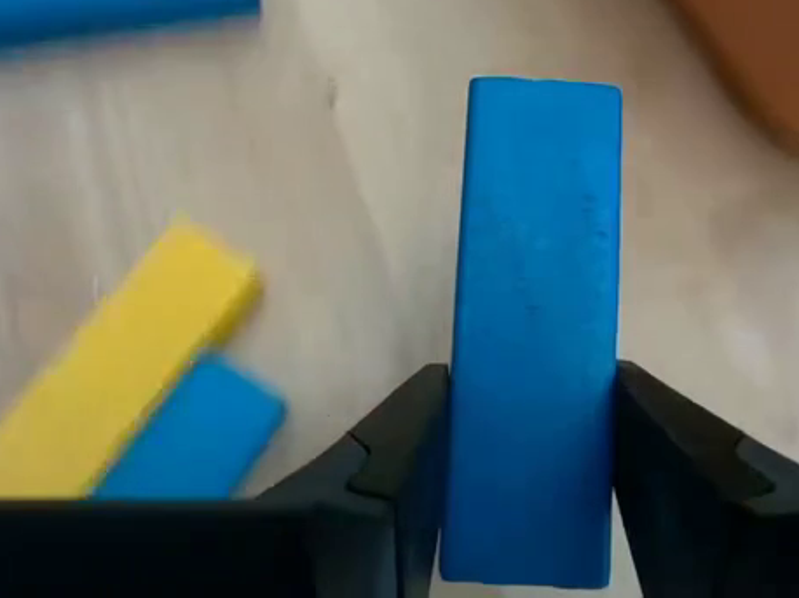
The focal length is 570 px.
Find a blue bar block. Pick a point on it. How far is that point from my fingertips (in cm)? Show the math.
Where the fingertips would meet: pixel (528, 383), depth ~ 10.9 cm
Blue bar block: pixel (529, 499), depth ~ 9.4 cm
Ahead = object depth - fingertip depth = 9.4 - 10.9 = -1.5 cm
Right of the fingertips ~ -0.1 cm
Down from the fingertips ~ 1.7 cm
Distance = sqrt(ahead**2 + right**2 + down**2) = sqrt((-1.5)**2 + (-0.1)**2 + 1.7**2) = 2.3 cm
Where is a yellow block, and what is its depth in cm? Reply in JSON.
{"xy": [44, 450], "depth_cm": 12.0}
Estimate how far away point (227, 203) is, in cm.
15.9
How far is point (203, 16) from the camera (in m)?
0.171
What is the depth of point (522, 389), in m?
0.096
